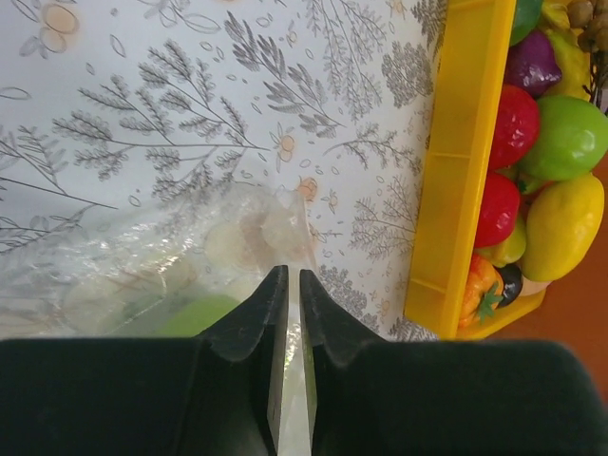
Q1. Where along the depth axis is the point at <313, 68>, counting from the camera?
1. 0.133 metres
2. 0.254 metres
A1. 2.

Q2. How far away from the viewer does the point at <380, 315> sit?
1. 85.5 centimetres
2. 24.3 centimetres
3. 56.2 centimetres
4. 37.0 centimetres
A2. 4.

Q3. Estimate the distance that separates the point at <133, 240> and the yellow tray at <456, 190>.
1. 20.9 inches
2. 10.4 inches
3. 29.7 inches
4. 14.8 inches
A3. 2.

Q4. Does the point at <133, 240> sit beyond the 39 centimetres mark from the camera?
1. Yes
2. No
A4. 2.

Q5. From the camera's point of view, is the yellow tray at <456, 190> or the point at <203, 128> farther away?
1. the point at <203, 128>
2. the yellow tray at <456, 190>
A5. 2.

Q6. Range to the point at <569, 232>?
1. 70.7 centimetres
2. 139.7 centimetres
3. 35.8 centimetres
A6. 3.

